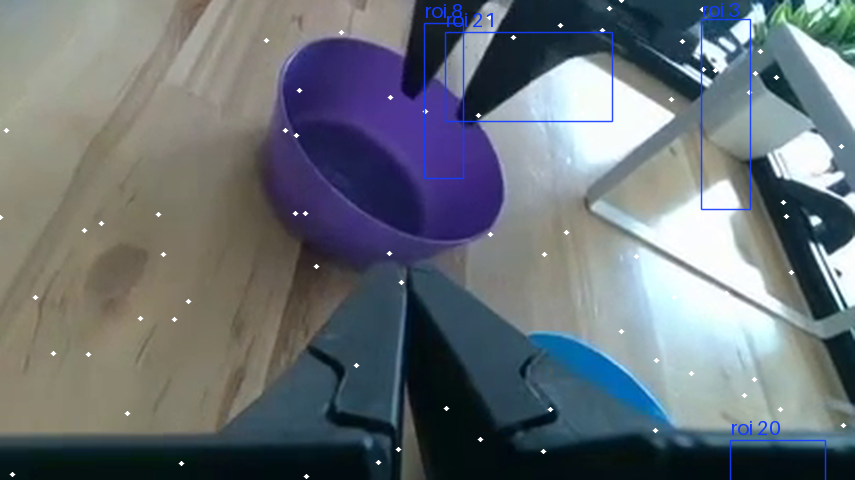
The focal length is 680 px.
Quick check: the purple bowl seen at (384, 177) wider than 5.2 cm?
Yes.

